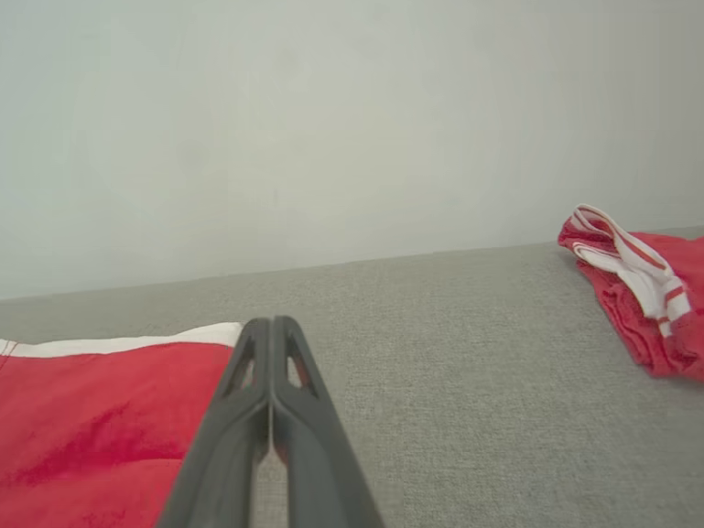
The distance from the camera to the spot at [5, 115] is 56.7 cm.
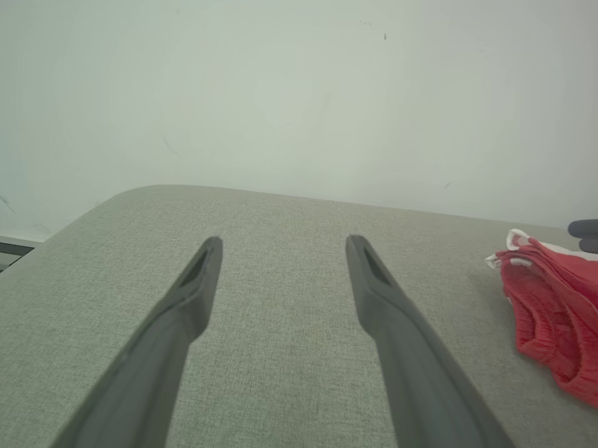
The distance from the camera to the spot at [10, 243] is 72.6 cm.
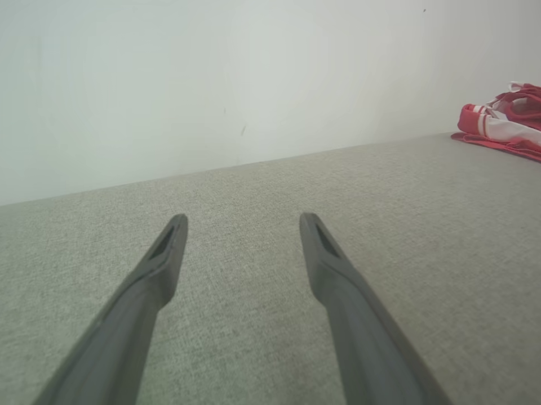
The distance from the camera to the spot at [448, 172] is 31.3 cm.
